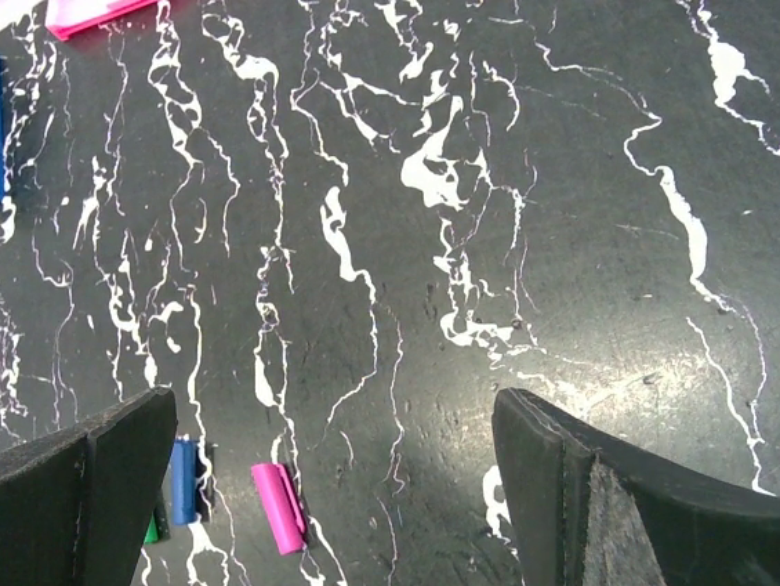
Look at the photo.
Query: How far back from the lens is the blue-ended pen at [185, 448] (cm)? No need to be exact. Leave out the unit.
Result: 27
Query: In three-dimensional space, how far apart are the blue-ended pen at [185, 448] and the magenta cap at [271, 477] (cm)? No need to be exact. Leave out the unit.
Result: 5
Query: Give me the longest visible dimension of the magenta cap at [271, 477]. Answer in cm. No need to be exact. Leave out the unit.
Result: 4
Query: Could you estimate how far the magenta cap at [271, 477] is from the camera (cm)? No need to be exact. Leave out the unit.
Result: 25
